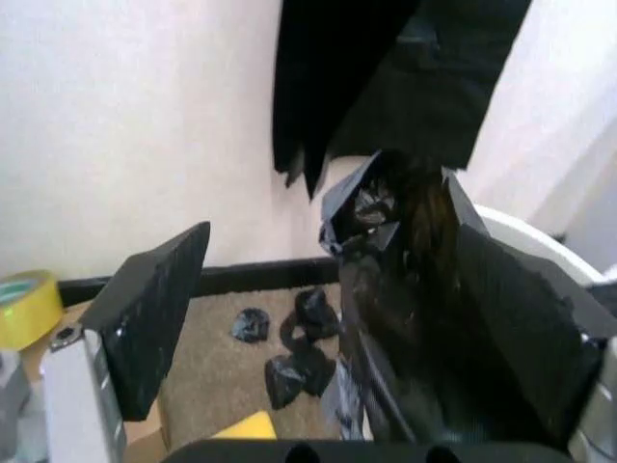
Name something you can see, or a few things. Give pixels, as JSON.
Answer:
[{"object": "bag", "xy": [405, 280]}]

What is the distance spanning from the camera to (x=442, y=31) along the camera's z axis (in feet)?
1.232

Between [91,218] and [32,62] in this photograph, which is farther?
[91,218]

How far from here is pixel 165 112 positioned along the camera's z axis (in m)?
0.385

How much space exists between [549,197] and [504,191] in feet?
0.422

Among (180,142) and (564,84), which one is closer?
(180,142)

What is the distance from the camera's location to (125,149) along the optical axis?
0.395m

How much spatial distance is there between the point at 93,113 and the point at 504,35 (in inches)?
20.00

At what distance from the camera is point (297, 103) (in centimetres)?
36.1

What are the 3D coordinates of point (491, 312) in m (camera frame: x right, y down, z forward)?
(0.060, 0.019, 0.102)

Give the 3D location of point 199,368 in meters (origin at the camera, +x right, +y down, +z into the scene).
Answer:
(-0.171, 0.156, 0.480)

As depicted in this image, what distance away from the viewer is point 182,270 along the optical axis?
0.333 feet

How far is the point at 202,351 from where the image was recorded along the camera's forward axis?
1.626 ft

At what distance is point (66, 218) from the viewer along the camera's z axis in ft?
1.382

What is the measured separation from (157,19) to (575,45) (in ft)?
1.963

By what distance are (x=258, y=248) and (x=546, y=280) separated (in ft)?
1.561

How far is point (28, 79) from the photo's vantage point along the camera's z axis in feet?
1.092

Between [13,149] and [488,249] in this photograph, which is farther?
[13,149]
